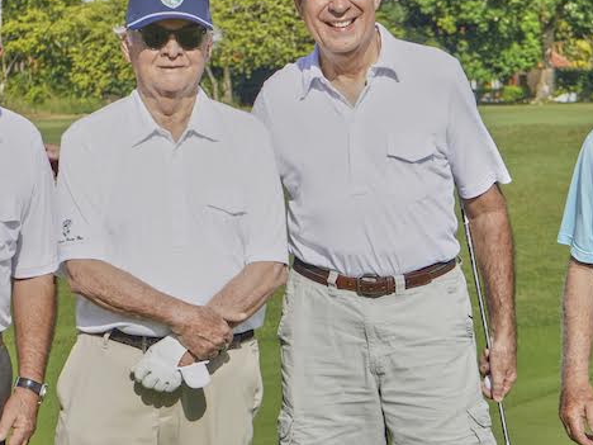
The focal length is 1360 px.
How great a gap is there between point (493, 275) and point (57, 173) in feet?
4.98

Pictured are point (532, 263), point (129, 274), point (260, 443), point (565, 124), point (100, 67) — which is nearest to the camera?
point (129, 274)

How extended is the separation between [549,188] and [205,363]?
20.5m

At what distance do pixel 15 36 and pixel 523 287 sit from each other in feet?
150

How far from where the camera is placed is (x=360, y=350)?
176 inches

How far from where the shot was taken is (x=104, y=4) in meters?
57.1

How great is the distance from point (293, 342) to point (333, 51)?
38.4 inches

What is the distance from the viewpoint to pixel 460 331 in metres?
4.53

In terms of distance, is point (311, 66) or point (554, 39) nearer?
point (311, 66)

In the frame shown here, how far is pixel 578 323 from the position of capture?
418 centimetres

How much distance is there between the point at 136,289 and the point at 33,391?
55 cm

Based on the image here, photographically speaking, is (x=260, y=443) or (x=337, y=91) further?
(x=260, y=443)

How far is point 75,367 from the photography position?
13.4 feet

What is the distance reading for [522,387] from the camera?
938 cm

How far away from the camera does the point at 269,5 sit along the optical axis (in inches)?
2163

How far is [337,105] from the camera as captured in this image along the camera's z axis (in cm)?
452

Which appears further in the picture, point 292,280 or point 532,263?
point 532,263

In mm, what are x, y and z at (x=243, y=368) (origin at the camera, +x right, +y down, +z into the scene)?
(-159, 440, 4133)

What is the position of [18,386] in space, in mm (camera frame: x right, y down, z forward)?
(-849, 498, 4165)

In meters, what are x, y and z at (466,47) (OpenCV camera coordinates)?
(7.41, -7.60, 59.09)

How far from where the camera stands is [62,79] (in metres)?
60.2

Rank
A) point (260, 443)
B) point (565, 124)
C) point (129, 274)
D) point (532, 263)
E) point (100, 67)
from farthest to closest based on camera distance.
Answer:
1. point (100, 67)
2. point (565, 124)
3. point (532, 263)
4. point (260, 443)
5. point (129, 274)

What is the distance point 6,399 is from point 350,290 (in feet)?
3.74
